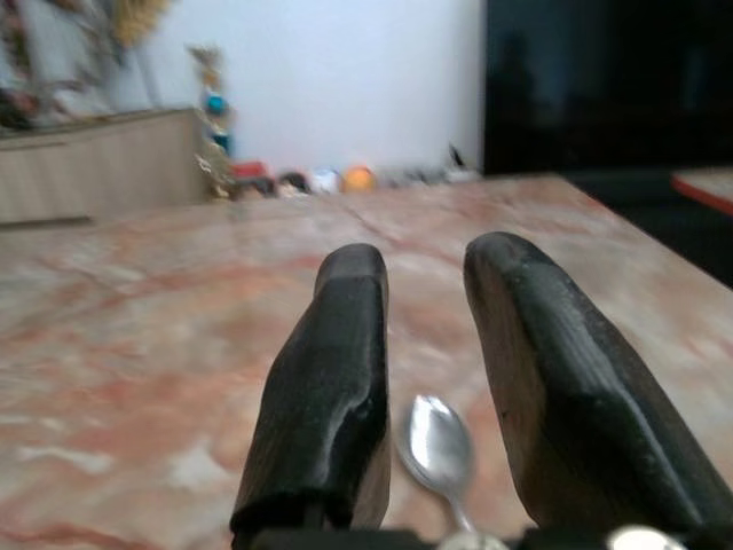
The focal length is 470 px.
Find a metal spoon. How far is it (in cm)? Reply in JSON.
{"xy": [439, 444], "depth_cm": 27.7}
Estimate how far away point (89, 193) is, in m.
0.979
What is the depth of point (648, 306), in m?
0.416
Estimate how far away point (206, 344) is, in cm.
42.7
